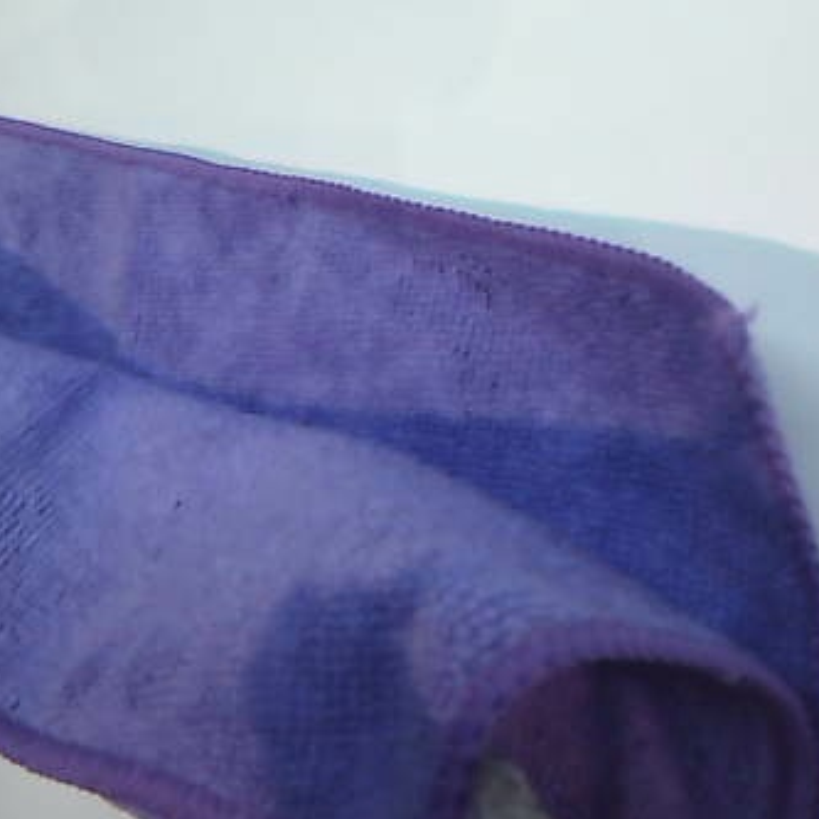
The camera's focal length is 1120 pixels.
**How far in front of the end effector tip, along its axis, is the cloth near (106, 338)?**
Roughly 150mm.

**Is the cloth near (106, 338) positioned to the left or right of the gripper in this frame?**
Left.

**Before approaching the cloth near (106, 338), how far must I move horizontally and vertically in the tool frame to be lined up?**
40mm left, 51mm down.

